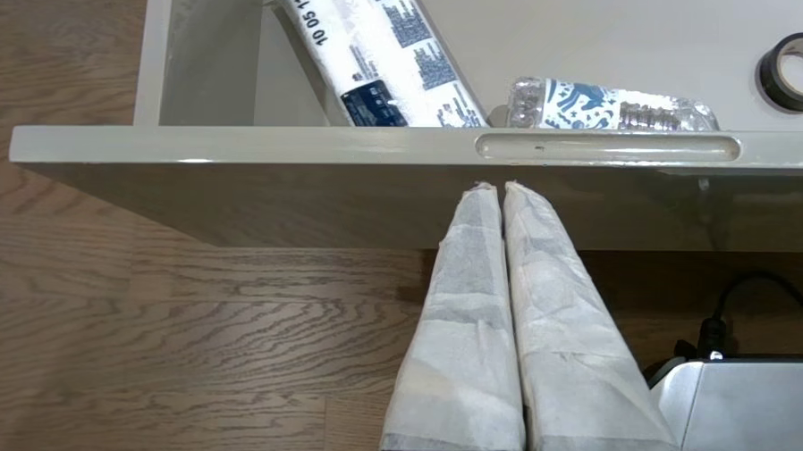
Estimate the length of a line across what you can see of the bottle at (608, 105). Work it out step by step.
Physical size ≈ 15.3 cm
Edges: (508, 102), (709, 108)
Size in the image = √((709 − 508)² + (108 − 102)²) = 201 px
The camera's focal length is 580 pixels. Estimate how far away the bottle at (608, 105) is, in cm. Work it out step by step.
Depth = focal length × physical size / size in the image = 580 × 15.3 / 201 = 44.1 cm
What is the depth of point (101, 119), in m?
0.90
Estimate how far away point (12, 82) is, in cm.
91.8
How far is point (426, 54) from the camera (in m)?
0.46
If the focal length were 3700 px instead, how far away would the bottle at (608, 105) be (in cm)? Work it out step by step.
Depth = focal length × physical size / size in the image = 3700 × 15.3 / 201 = 281.6 cm
